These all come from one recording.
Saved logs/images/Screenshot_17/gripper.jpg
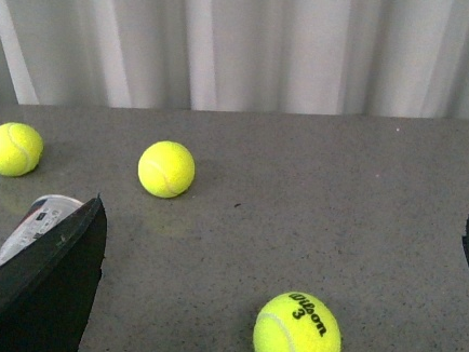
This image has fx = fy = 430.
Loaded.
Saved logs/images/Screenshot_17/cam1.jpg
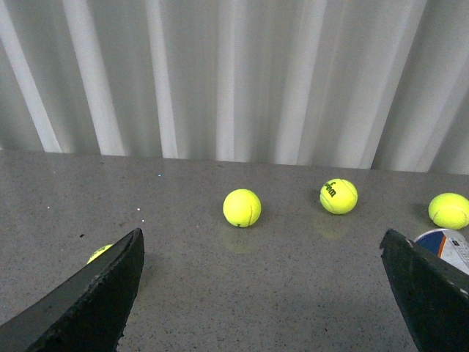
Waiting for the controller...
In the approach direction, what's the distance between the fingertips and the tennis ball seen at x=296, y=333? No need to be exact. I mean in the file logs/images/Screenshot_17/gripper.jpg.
The approach-axis offset between the TCP and the tennis ball seen at x=296, y=333 is 116 mm.
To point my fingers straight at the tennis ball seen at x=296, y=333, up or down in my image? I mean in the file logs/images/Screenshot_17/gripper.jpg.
In the gripper's camera frame, the direction toward the tennis ball seen at x=296, y=333 is down.
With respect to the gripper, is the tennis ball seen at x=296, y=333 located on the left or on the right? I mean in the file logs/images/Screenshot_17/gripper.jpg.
Horizontally, the tennis ball seen at x=296, y=333 is offset from the gripper to the right.
